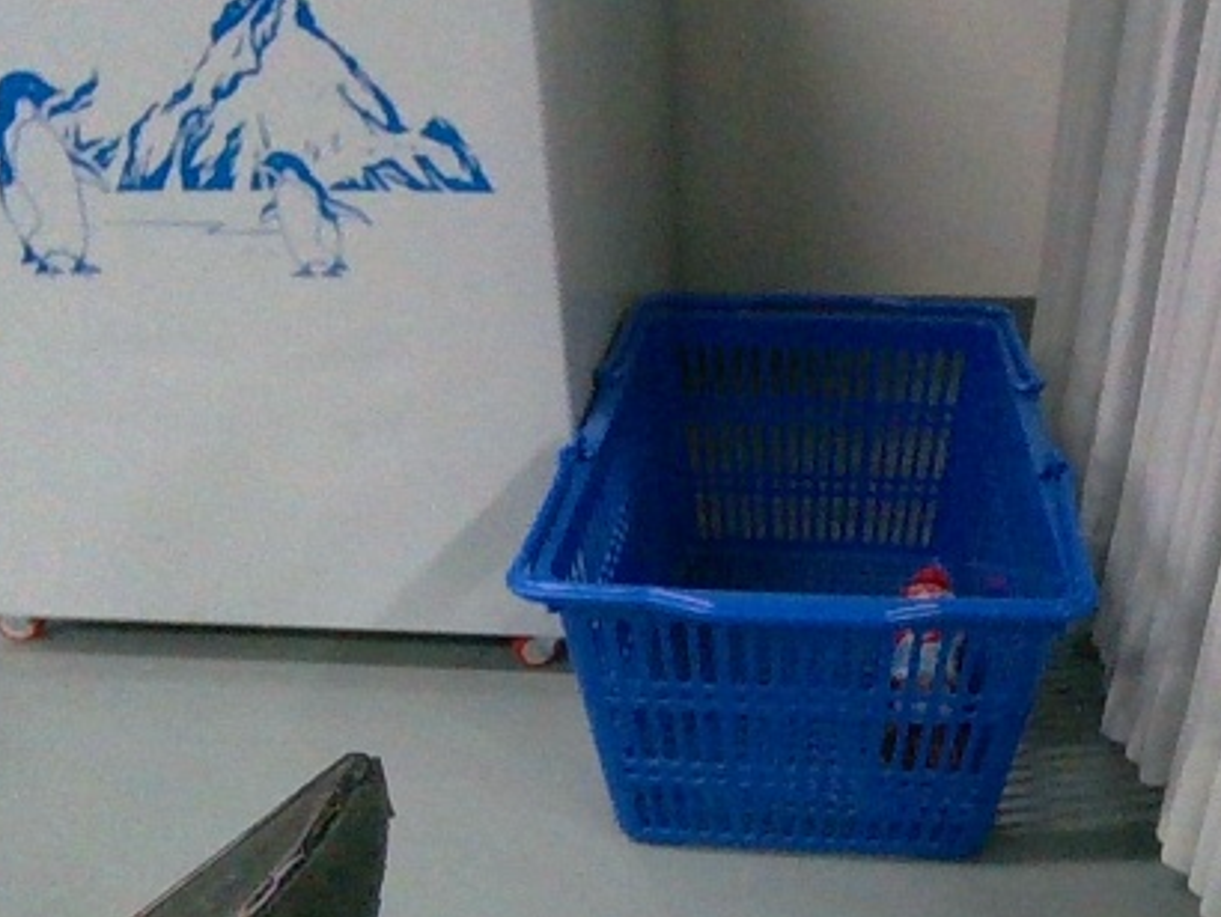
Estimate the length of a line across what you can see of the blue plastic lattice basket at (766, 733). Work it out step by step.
Actual size ≈ 32.3 cm
Edges: (510, 577), (1091, 577)
Size in pixels = 1091 − 510 = 581 px
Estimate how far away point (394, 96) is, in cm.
69.3
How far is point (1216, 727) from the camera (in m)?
0.694
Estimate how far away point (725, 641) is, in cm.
69.8
